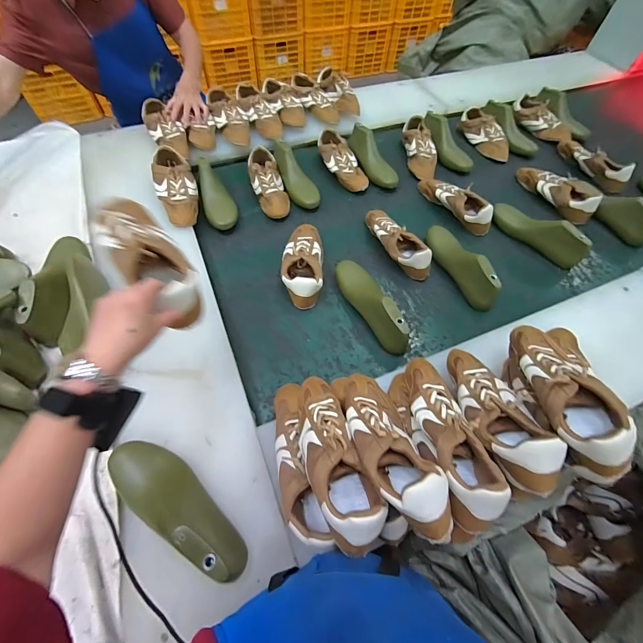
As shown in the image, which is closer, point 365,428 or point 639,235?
point 365,428

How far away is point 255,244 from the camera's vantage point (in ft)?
2.769

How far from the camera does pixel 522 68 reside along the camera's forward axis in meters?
1.310

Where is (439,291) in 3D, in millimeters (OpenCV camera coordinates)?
(303, -78, 798)

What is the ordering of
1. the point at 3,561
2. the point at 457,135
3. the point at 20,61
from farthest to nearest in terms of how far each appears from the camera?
the point at 457,135
the point at 20,61
the point at 3,561

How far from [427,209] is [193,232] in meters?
0.689

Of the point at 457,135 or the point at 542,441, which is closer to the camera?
the point at 542,441

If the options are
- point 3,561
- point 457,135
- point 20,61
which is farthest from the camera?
point 457,135

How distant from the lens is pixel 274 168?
0.919m

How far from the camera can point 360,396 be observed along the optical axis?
50.8cm

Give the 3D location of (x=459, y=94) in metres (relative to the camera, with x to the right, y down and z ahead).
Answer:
(0.552, -0.905, 1.239)

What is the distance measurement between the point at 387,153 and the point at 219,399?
1008 millimetres

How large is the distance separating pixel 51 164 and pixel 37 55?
293 mm

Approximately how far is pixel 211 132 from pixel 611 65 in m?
1.795

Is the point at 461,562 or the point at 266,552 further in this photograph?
the point at 461,562

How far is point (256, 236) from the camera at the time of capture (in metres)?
0.860

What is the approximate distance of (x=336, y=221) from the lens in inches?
35.92

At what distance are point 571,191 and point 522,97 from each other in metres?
0.517

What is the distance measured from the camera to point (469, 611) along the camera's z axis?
0.524 metres

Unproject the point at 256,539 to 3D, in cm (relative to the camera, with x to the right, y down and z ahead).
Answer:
(-9.9, 33.4, 47.6)

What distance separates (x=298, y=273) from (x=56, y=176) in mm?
764

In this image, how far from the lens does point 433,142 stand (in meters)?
1.038

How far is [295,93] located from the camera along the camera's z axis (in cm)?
108.6
